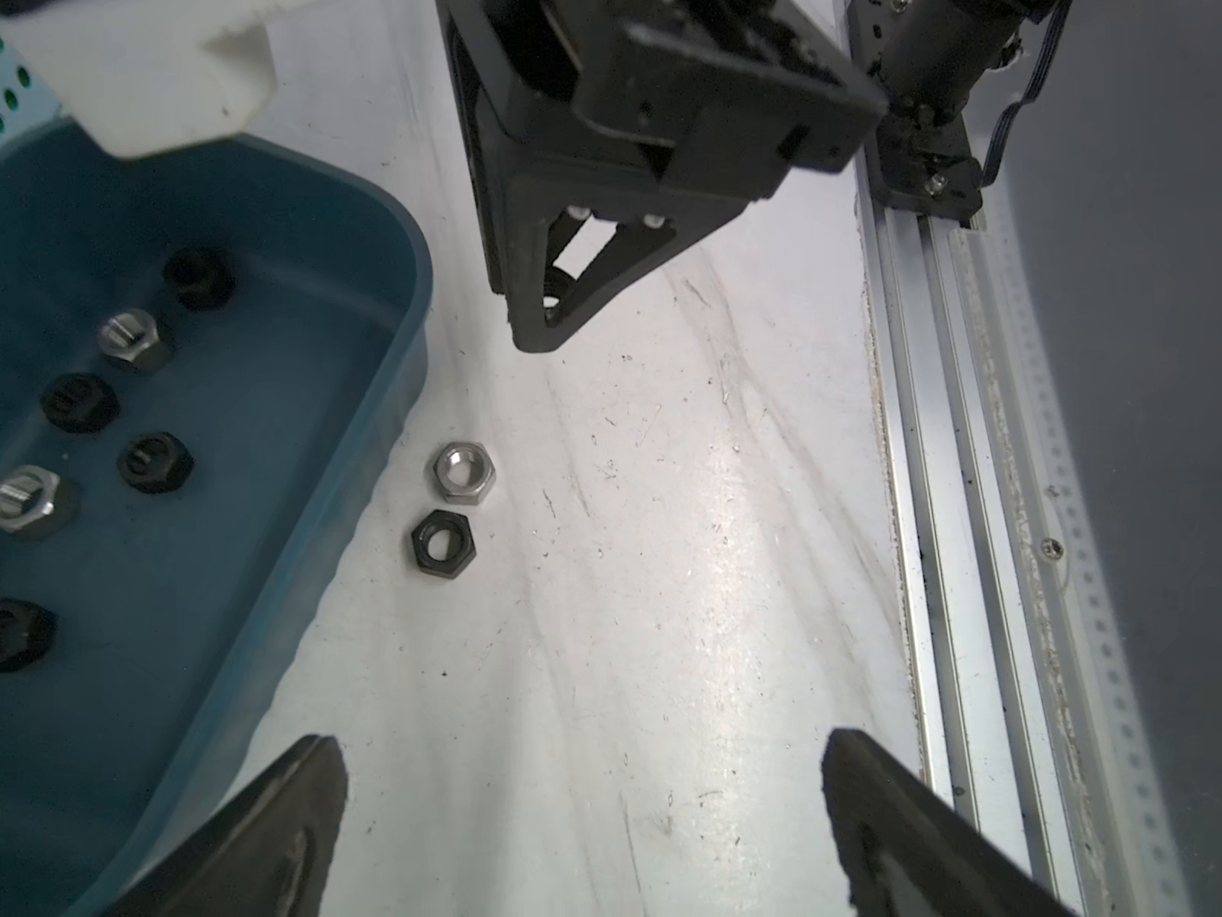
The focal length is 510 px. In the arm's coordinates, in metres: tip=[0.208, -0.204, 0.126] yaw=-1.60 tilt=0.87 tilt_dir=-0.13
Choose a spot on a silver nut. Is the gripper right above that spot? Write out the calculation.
Silver nut: at (31, 501)
Going straight down, the gripper lands at: (529, 718)
Offset right in the picture: about -0.186 m
Offset up in the picture: about 0.070 m
Picture right, in the arm's axes = (cos(yaw), sin(yaw)) = (cos(-1.60), sin(-1.60)) = (-0.029, -1.000)
Picture up, in the arm's axes = (-sin(yaw), cos(yaw)) = (1.000, -0.029)
Move = offset right * picture right + offset up * picture up = -0.186 * (-0.029, -1.000) + 0.070 * (1.000, -0.029) = (0.075, 0.184) m
Goal = tip + move = (0.208, -0.204) + (0.075, 0.184) = (0.283, -0.020) m
Length of the move = sqrt(0.075^2 + 0.184^2) = 0.199 m
Lined up (within 0.02 m)? 0.199 >= 0.02, so no
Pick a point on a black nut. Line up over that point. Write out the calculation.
Black nut: at (444, 520)
Going straight down, the gripper lands at: (529, 718)
Offset right in the picture: about -0.036 m
Offset up in the picture: about 0.068 m
Picture right, in the arm's axes = (cos(yaw), sin(yaw)) = (cos(-1.60), sin(-1.60)) = (-0.029, -1.000)
Picture up, in the arm's axes = (-sin(yaw), cos(yaw)) = (1.000, -0.029)
Move = offset right * picture right + offset up * picture up = -0.036 * (-0.029, -1.000) + 0.068 * (1.000, -0.029) = (0.069, 0.034) m
Goal = tip + move = (0.208, -0.204) + (0.069, 0.034) = (0.277, -0.170) m
Length of the move = sqrt(0.069^2 + 0.034^2) = 0.077 m
Lined up to begin with (within 0.02 m)? 0.077 >= 0.02, so no
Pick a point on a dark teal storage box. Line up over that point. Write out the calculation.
Dark teal storage box: at (1, 794)
Going straight down, the gripper lands at: (529, 718)
Offset right in the picture: about -0.172 m
Offset up in the picture: about -0.019 m
Picture right, in the arm's axes = (cos(yaw), sin(yaw)) = (cos(-1.60), sin(-1.60)) = (-0.029, -1.000)
Picture up, in the arm's axes = (-sin(yaw), cos(yaw)) = (1.000, -0.029)
Move = offset right * picture right + offset up * picture up = -0.172 * (-0.029, -1.000) + (-0.019) * (1.000, -0.029) = (-0.014, 0.173) m
Goal = tip + move = (0.208, -0.204) + (-0.014, 0.173) = (0.194, -0.031) m
Length of the move = sqrt((-0.014)^2 + 0.173^2) = 0.174 m
Lined up to begin with (within 0.02 m)? 0.174 >= 0.02, so no
